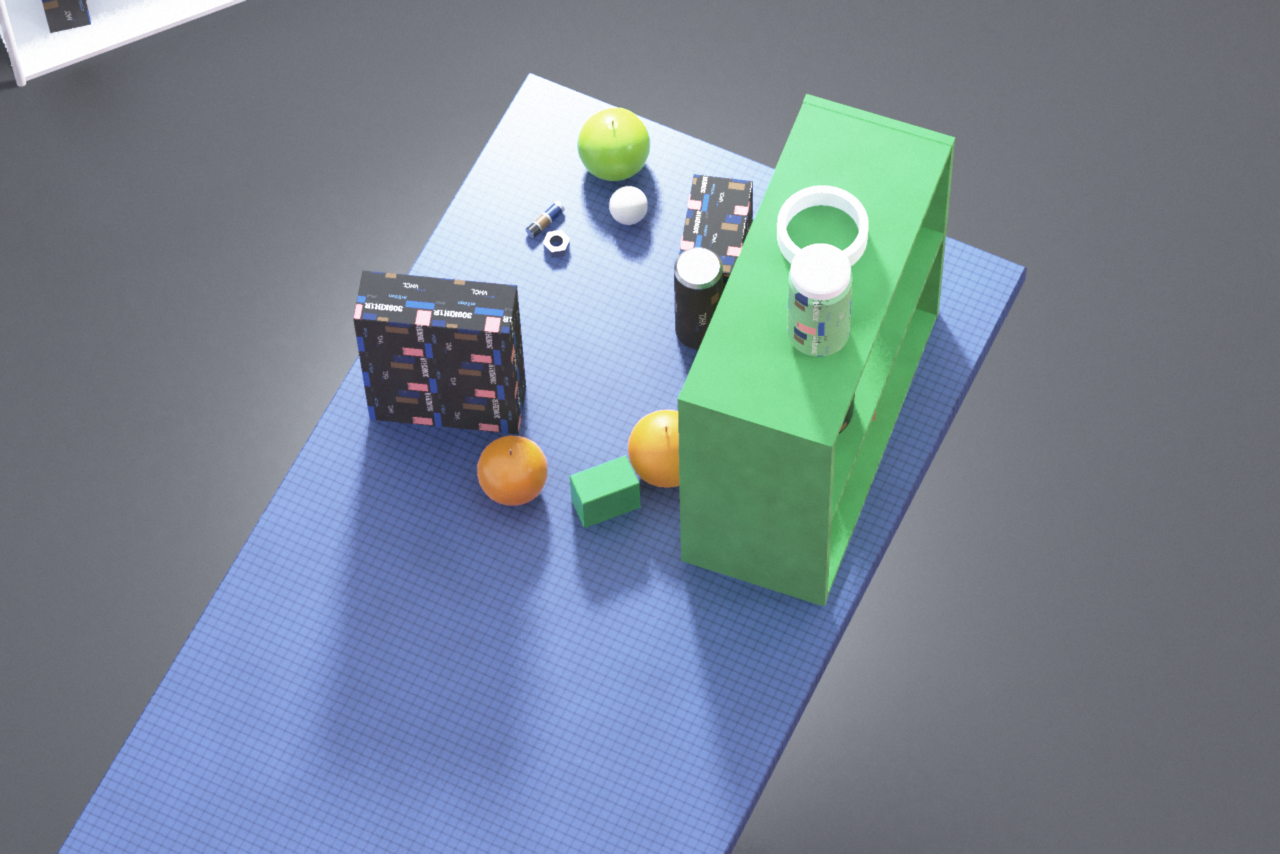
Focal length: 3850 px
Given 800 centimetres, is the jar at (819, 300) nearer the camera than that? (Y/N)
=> Y
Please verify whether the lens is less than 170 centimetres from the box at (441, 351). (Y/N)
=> N
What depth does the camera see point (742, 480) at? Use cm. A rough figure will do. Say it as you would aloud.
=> Three hundred ninety centimetres
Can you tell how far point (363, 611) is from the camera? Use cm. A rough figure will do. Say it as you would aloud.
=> Four hundred eight centimetres
